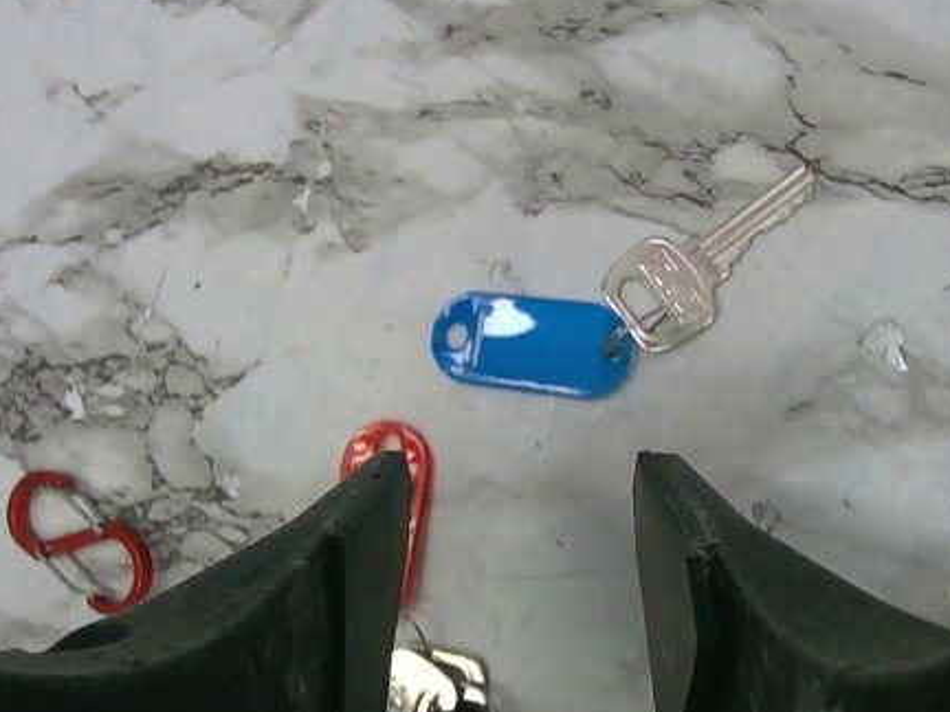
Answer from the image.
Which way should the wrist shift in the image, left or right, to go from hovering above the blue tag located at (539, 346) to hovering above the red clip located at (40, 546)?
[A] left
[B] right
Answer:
[A] left
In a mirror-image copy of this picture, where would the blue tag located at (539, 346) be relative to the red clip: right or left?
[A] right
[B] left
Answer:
[B] left
